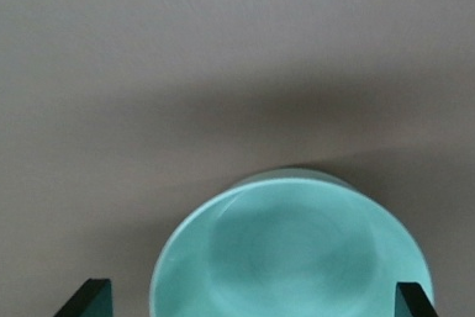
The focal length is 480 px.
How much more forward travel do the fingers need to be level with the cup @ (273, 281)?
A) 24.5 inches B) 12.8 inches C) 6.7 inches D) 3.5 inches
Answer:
D
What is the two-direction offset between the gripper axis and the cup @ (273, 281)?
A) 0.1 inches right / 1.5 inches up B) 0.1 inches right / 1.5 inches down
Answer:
B
